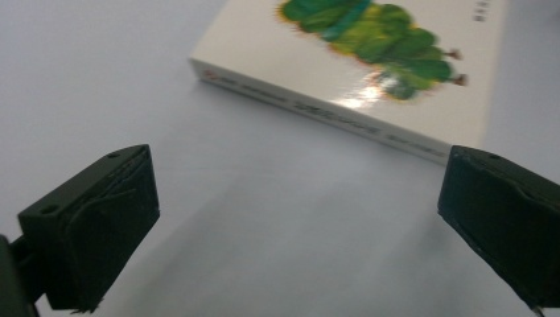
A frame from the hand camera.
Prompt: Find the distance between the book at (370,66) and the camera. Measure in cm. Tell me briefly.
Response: It's 12.8 centimetres away.

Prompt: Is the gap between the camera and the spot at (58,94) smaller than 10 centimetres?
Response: No

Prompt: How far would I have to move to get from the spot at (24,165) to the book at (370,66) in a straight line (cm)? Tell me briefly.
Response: About 16.6 centimetres.

